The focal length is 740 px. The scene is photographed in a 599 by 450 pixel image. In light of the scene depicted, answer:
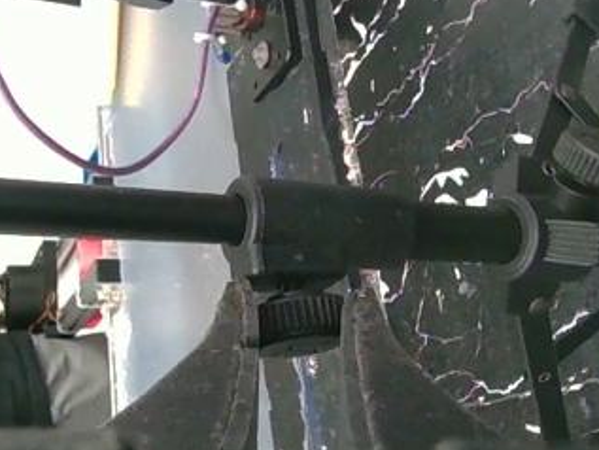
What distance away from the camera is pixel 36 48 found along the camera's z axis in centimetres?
120.7

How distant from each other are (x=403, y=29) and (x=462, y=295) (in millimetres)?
144

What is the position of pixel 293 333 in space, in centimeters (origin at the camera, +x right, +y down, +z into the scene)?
(-0.1, 2.1, 14.5)

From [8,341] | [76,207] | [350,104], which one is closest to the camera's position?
[76,207]

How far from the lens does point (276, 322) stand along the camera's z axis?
14.6cm

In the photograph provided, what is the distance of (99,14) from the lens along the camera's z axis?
0.937 meters

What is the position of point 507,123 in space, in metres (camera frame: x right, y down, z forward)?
(0.089, -0.043, 0.315)

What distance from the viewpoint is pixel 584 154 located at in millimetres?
182

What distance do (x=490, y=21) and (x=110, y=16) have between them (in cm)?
70.6

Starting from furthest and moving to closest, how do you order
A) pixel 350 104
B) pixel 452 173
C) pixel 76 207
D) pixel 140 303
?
1. pixel 140 303
2. pixel 350 104
3. pixel 452 173
4. pixel 76 207

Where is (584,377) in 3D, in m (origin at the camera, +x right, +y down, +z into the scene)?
(0.107, 0.057, 0.276)

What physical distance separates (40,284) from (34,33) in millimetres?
408

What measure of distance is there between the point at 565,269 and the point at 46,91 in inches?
45.43

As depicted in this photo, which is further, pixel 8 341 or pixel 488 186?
pixel 8 341

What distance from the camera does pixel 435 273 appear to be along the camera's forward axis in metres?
0.356

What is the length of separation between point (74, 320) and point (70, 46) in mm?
425

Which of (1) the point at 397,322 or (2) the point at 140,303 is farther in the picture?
(2) the point at 140,303

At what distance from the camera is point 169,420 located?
83 mm

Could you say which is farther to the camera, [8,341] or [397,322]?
[8,341]

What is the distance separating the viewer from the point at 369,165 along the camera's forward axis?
0.413 m

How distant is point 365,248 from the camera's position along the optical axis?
156 millimetres

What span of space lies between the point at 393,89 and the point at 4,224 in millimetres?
290

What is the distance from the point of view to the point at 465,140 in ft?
1.115
